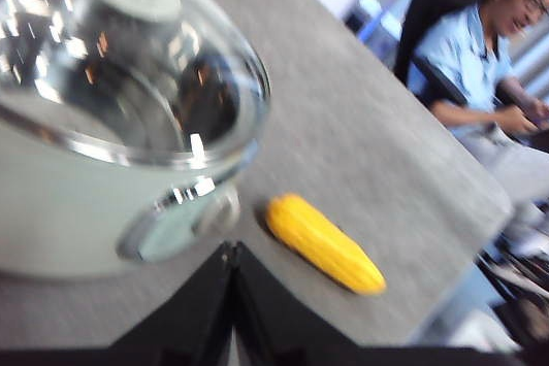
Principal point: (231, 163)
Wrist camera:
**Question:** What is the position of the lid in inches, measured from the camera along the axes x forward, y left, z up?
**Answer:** (13.5, 6.2, 3.7)

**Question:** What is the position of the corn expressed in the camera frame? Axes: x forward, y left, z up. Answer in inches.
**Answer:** (17.3, -2.4, -2.2)

